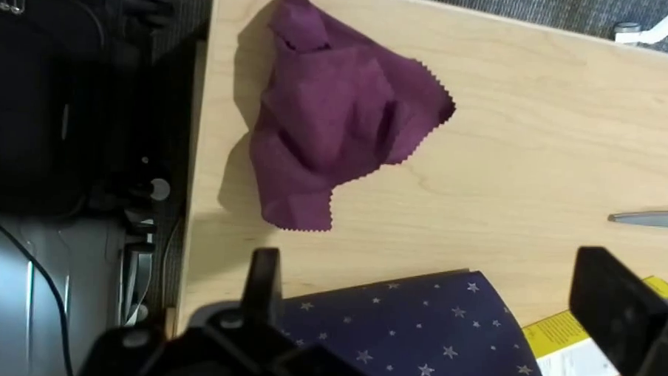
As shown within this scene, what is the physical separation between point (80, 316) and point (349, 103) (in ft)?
2.769

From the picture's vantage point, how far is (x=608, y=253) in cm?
14.7

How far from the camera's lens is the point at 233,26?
0.901 ft

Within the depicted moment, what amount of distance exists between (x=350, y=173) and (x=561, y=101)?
0.153 meters

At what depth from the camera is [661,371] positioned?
90mm

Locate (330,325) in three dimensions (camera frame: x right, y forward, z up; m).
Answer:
(-0.002, 0.318, -0.082)

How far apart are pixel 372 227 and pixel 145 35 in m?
0.613

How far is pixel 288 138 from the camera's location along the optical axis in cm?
26.9

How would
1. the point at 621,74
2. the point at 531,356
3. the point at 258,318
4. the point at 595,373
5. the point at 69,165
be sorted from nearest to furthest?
the point at 258,318
the point at 531,356
the point at 621,74
the point at 595,373
the point at 69,165

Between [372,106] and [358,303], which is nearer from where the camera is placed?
[372,106]

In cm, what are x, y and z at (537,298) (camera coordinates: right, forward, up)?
(15.1, 40.0, -8.2)

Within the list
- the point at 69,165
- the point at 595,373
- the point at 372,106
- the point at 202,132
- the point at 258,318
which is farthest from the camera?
the point at 69,165

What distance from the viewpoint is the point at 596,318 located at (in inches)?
5.77

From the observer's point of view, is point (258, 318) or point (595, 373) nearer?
point (258, 318)

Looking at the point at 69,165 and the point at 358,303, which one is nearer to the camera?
the point at 358,303

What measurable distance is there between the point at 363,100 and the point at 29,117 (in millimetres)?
663

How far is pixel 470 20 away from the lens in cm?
30.0

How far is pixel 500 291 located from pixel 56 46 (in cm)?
65.5

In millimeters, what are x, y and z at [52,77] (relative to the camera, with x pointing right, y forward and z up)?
(-385, 746, 150)

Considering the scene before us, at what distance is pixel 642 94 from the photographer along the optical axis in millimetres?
347

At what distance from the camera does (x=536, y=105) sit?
0.332m

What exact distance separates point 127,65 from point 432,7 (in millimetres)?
615

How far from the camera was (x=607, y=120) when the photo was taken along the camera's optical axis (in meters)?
0.350
